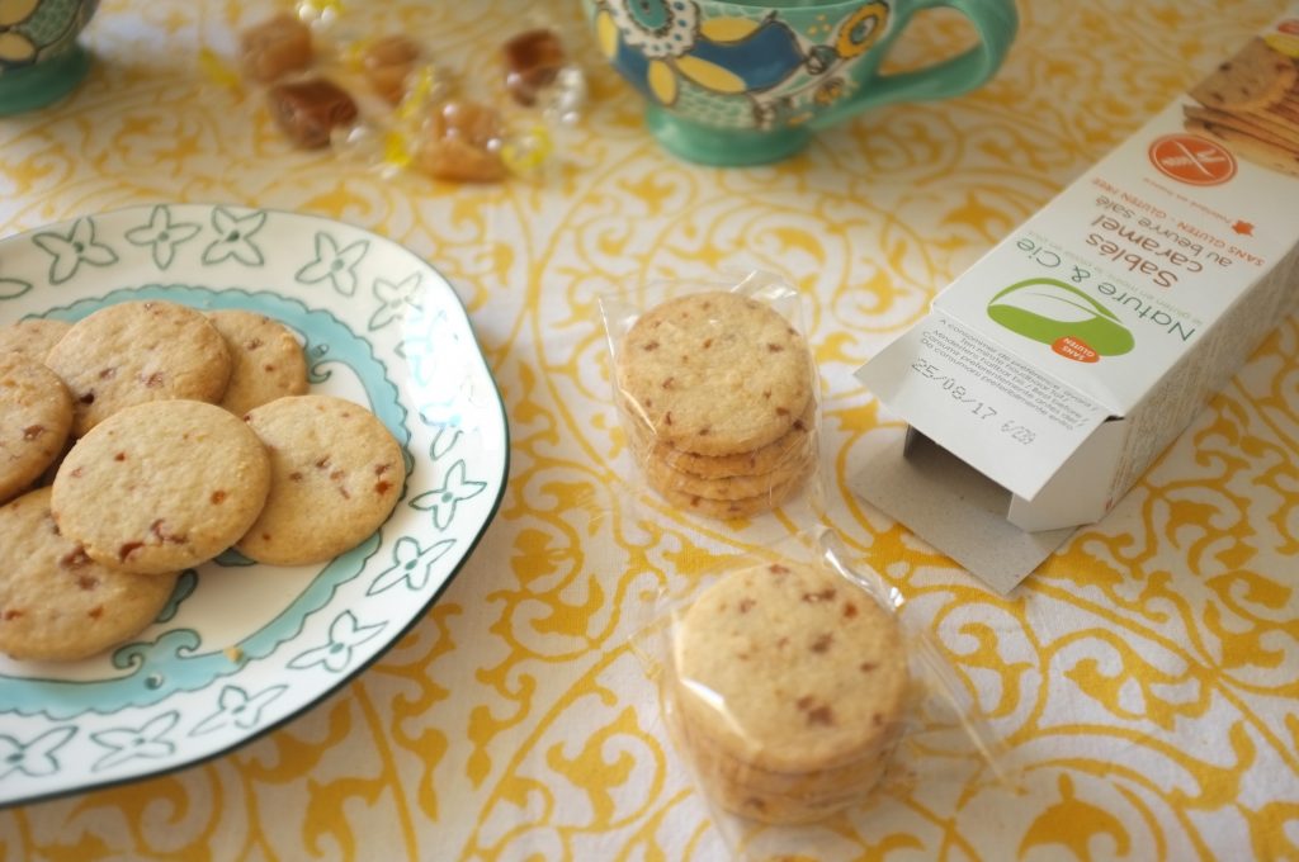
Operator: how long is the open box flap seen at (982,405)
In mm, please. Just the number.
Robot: 54
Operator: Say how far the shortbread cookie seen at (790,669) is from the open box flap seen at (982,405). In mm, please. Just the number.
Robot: 91
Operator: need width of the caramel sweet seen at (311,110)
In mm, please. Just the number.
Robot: 23
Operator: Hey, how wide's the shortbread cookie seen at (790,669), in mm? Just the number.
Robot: 53
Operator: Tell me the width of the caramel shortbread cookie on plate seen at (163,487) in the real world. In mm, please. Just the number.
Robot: 55
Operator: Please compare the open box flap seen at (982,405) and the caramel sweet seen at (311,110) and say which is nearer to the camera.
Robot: open box flap
